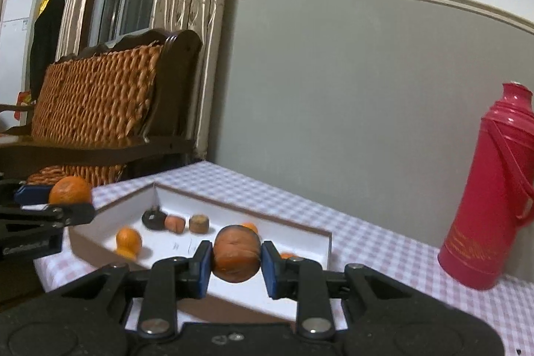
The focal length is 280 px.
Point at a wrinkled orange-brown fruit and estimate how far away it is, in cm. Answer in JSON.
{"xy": [237, 258], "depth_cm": 13.1}
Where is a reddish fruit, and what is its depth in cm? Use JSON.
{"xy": [174, 223], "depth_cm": 42.4}
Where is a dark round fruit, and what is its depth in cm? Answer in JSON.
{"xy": [153, 219], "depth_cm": 42.3}
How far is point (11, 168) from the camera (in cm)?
41.4
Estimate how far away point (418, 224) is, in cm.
52.5
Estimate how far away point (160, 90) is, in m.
0.74
